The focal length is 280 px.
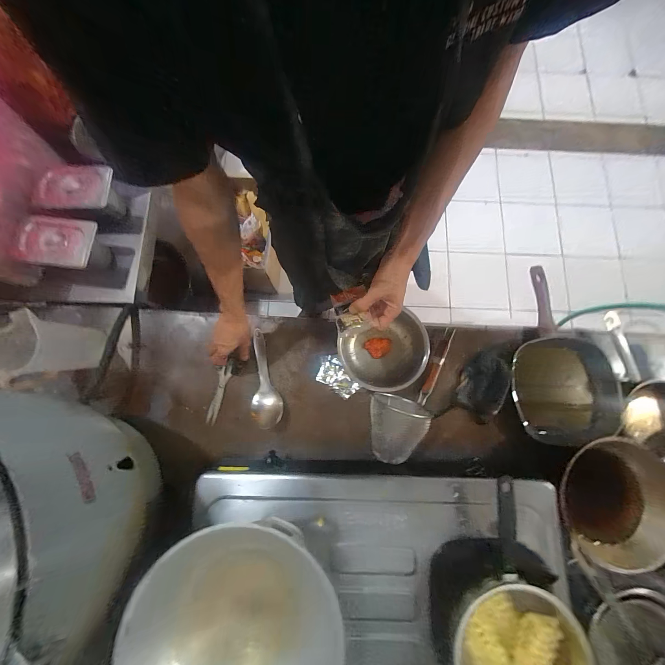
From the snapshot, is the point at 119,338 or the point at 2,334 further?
the point at 119,338

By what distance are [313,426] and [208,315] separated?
15.27 inches

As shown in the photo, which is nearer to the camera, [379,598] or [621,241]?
[379,598]

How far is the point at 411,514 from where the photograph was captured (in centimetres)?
54.1

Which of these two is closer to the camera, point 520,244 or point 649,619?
point 649,619

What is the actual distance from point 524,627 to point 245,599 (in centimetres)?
46.0

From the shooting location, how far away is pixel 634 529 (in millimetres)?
614

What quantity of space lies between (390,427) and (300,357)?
0.271 metres

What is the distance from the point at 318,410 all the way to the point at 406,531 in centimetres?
29.6

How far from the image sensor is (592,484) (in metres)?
0.723

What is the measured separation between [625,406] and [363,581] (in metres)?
0.735

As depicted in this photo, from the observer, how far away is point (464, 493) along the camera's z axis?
0.519 metres

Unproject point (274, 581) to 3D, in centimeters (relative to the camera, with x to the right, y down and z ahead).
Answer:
(-10.8, 46.2, 52.1)

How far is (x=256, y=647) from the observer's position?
45.6cm

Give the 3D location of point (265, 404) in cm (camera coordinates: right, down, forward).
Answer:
(-16.0, 17.2, 67.1)

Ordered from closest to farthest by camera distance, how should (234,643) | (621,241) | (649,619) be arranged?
(234,643), (649,619), (621,241)

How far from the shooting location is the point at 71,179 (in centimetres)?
68.3

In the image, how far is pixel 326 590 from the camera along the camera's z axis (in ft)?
1.376

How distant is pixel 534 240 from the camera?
160.1 cm

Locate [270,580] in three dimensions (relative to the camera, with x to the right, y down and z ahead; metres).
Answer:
(-0.116, 0.460, 0.522)

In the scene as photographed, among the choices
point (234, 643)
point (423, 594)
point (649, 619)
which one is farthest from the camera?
point (649, 619)

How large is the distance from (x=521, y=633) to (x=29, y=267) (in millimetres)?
1240

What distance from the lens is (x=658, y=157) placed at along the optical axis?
66.84 inches
